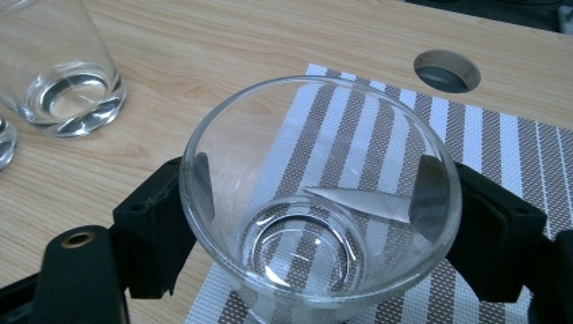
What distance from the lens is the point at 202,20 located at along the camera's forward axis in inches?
10.32

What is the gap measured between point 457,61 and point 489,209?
8.25 inches

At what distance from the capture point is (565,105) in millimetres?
206

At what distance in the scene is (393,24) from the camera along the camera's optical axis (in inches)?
10.17

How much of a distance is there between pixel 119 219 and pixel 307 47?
0.702ft

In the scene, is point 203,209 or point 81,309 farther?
point 203,209

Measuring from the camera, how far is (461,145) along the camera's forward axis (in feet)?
0.62

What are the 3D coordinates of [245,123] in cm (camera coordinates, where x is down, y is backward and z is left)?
(-1.2, -9.0, 1.2)

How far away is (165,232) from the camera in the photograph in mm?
70

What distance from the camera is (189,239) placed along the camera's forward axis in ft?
0.28

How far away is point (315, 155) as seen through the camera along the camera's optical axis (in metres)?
0.11

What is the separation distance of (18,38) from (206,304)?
15.2 cm

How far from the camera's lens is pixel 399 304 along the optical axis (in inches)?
5.45

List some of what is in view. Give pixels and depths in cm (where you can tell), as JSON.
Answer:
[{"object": "clear drinking glass", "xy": [318, 196]}, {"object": "striped placemat", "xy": [514, 149], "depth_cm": 18.7}]

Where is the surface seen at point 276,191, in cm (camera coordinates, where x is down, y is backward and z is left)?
(1.3, -12.9, 0.4)

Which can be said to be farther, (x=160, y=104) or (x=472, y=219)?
(x=160, y=104)

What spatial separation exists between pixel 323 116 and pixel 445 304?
0.368ft

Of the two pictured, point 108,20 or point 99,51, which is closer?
point 99,51
